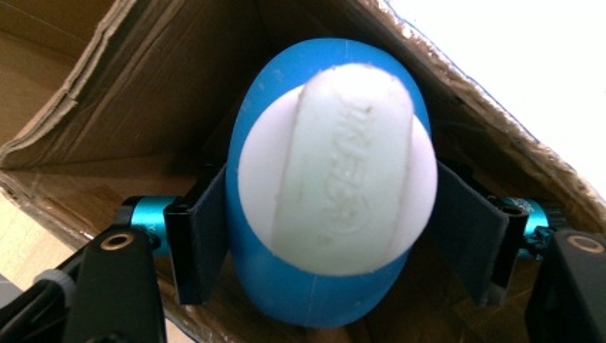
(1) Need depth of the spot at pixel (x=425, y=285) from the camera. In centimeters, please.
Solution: Roughly 15.8 cm.
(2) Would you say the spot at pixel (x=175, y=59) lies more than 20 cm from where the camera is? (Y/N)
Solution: N
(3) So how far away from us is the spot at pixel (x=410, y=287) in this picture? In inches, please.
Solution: 6.5 in, roughly.
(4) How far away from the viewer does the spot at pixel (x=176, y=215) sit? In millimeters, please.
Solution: Roughly 69 mm from the viewpoint.
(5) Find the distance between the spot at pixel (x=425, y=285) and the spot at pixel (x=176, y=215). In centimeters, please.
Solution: About 13.6 cm, straight-line.
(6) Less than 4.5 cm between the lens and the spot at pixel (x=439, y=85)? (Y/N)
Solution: N
